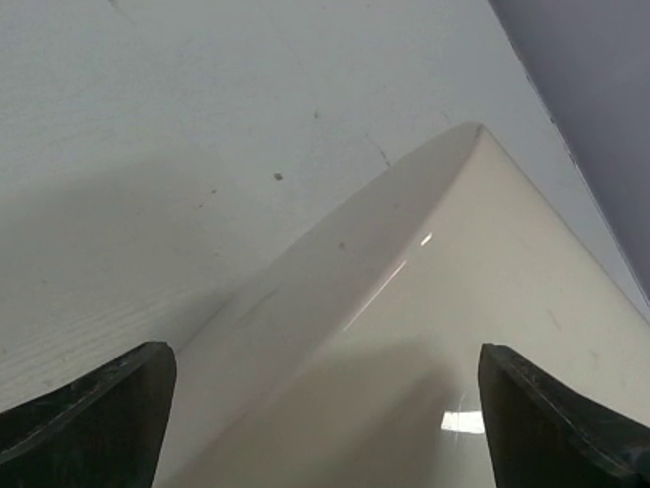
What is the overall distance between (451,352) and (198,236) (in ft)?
0.929

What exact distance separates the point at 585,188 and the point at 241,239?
17.70 inches

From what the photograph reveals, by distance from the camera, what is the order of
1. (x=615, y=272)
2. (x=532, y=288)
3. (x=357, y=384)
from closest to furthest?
1. (x=357, y=384)
2. (x=532, y=288)
3. (x=615, y=272)

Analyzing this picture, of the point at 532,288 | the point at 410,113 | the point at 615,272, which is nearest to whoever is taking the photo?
the point at 532,288

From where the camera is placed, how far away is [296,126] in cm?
49.3

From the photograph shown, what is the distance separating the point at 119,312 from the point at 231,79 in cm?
20.0

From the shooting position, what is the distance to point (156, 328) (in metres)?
0.374

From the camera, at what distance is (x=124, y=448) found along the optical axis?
118 millimetres

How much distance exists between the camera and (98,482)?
10.6 cm

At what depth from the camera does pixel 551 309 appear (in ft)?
0.590

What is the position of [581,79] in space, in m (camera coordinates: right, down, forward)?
(0.303, -0.193, 0.743)

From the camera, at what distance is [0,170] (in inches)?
14.07

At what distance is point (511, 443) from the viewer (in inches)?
4.61

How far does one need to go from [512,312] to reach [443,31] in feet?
1.779

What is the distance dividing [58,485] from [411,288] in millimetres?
90

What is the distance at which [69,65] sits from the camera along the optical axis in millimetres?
405

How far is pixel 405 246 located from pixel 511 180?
0.054 meters

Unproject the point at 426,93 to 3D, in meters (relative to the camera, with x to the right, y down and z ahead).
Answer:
(0.096, -0.140, 0.600)

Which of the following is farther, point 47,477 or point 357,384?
point 357,384

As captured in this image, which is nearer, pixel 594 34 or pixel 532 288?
pixel 532 288

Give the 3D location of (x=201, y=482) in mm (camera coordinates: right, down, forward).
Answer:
(-28, 55, 142)

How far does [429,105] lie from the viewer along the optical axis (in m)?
0.597

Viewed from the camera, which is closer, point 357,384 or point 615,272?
point 357,384
